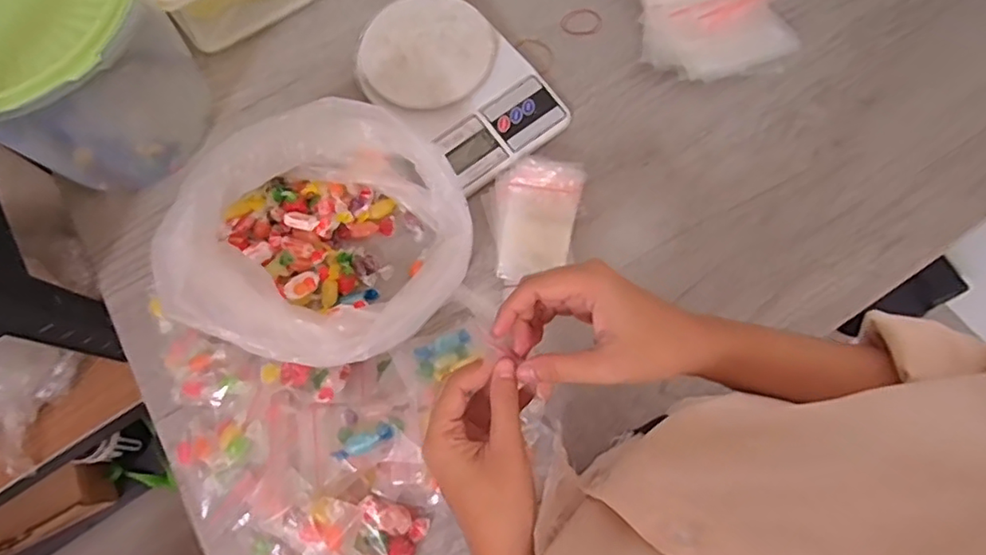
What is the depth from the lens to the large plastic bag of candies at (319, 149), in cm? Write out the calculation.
Opposite edges: (151, 241), (473, 239)
Physical size across the line of sight ~ 26.3 cm
Size in the image = sqrt((473 - 151)**2 + (241 - 239)**2) = 322 px
Focal length ~ 590 px
Distance = focal length * physical size / size in the image = 590 * 26.3 / 322 = 48.2 cm
